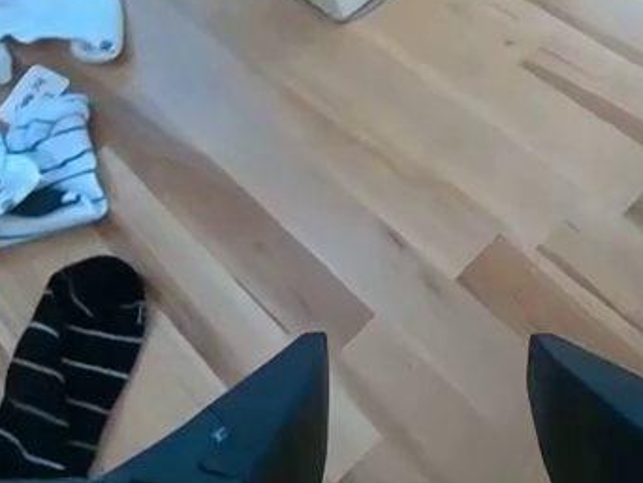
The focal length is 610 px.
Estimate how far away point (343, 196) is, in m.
0.379
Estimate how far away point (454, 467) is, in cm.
30.9
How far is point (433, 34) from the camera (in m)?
0.413
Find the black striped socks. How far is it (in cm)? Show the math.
Location: (53, 374)
Edges: (13, 358), (118, 404)
Apparent size = sqrt((118 - 13)^2 + (404 - 358)^2) = 115 px
Physical size ≈ 6.8 cm
Depth = focal length * physical size / apparent size = 610 * 6.8 / 115 = 36.1 cm
